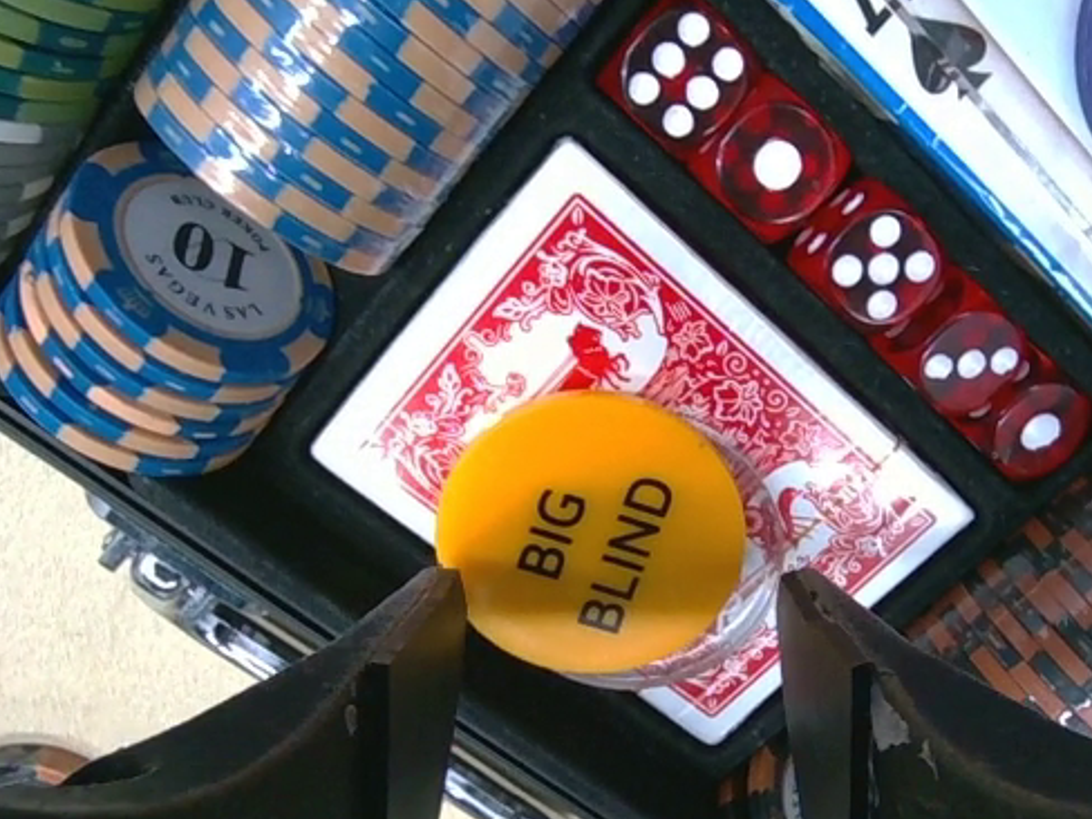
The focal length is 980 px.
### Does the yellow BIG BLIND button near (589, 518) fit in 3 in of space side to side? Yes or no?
yes

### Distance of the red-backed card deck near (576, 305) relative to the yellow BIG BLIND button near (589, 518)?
3.2 cm

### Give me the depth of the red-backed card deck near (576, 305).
14.6 cm

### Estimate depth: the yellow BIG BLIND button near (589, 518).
15.0 cm

